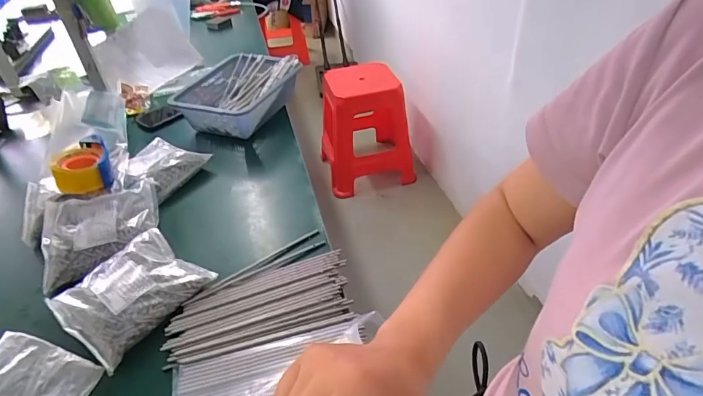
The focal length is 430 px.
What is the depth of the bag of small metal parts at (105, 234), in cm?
77.6
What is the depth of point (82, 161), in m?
0.83
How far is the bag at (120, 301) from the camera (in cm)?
67.3
